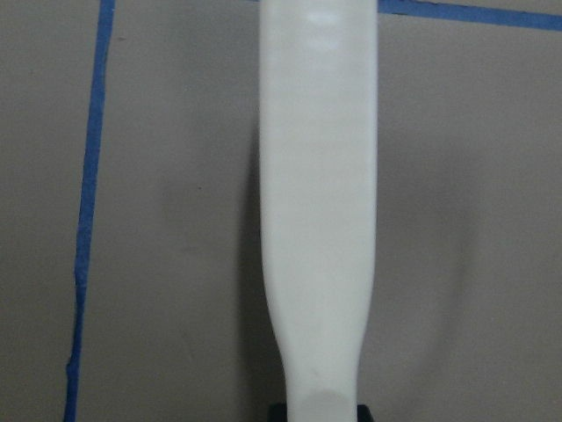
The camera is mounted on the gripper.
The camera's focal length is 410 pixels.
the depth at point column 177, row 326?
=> About 27.7cm.
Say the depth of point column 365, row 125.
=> The depth is 12.2cm.
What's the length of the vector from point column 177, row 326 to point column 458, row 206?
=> Roughly 20.6cm.
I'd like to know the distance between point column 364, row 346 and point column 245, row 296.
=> Best guess: 8.8cm.
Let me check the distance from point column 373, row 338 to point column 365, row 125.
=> Approximately 19.4cm.
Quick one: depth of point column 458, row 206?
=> It's roughly 27.2cm from the lens.
